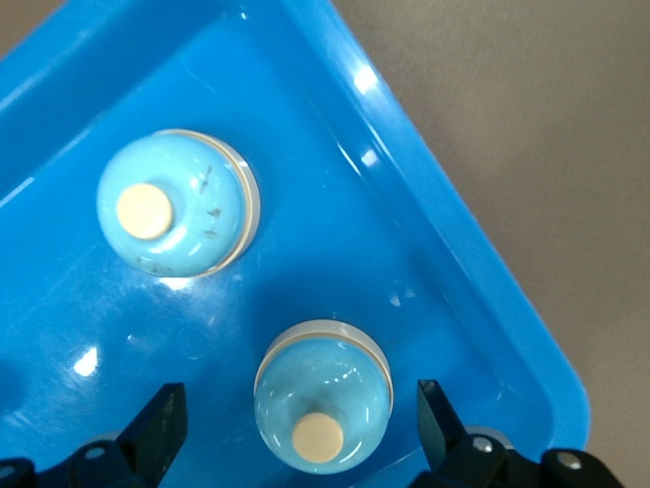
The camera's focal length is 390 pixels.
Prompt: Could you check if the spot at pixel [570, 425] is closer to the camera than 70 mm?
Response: Nope

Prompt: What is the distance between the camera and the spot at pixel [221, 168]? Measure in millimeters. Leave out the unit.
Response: 154

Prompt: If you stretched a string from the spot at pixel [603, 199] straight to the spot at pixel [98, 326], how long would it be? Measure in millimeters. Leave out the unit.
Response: 248

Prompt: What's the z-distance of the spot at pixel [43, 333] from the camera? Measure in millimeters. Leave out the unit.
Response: 197

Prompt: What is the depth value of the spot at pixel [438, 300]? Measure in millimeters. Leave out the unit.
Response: 183

